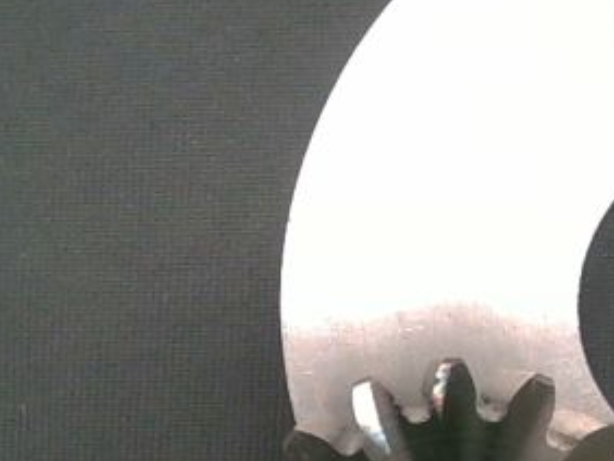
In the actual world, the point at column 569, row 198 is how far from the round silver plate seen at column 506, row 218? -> The estimated distance from the round silver plate seen at column 506, row 218 to the point at column 569, row 198 is 0.009 metres.
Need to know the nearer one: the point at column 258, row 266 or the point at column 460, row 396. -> Checking the point at column 258, row 266 against the point at column 460, row 396, the one with less depth is the point at column 460, row 396.
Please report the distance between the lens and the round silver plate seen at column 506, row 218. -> In camera coordinates, the round silver plate seen at column 506, row 218 has a depth of 0.118 metres.
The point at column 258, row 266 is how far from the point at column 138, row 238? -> distance from the point at column 138, row 238 to the point at column 258, row 266 is roughly 0.019 metres
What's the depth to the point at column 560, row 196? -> The camera sees the point at column 560, row 196 at a depth of 0.118 metres.
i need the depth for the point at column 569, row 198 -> From the lens, the point at column 569, row 198 is about 0.118 metres away.
